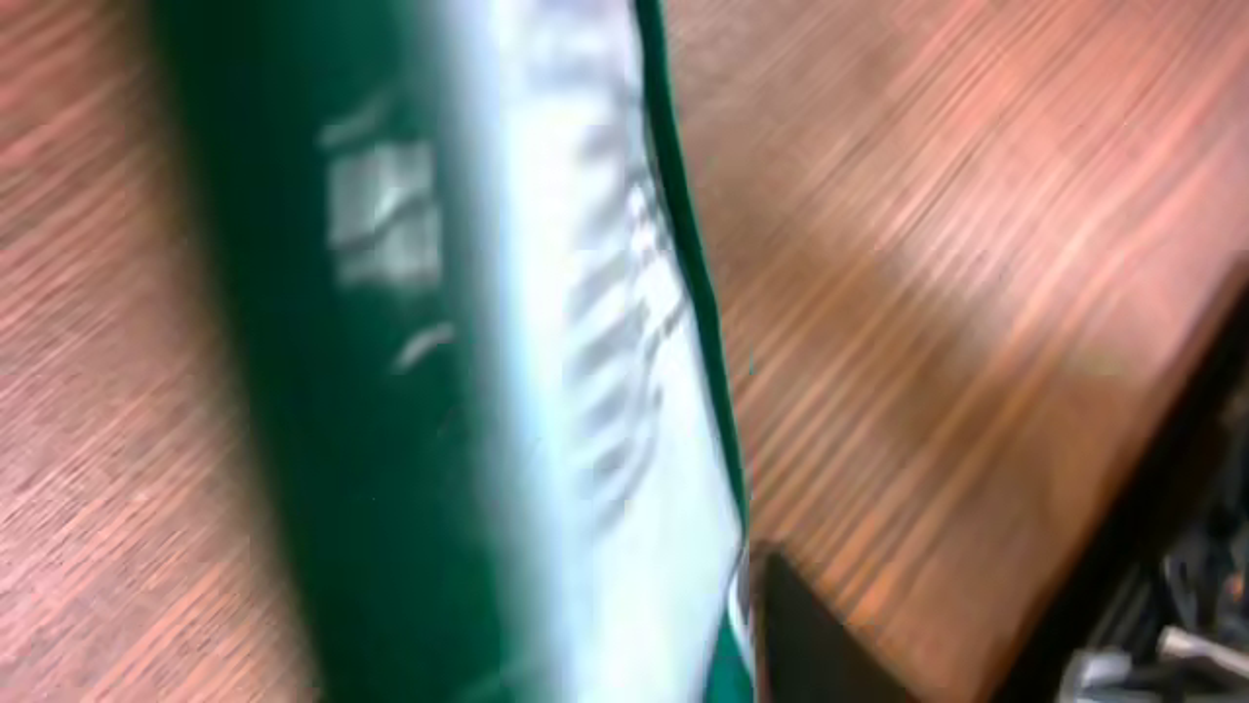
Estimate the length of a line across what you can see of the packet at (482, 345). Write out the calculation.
True size ≈ 11.5 cm
Edge pixels: (247, 389), (715, 303)
Size in pixels = √((715 - 247)² + (389 - 303)²) = 476 px
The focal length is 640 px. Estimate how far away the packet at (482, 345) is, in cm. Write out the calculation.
Depth = focal length · true size / size in pixels = 640 · 11.5 / 476 = 15.5 cm
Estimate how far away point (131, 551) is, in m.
0.124
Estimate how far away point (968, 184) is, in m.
0.217
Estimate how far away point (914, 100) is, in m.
0.200
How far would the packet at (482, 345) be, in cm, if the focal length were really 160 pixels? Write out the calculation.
Depth = focal length · true size / size in pixels = 160 · 11.5 / 476 = 3.9 cm
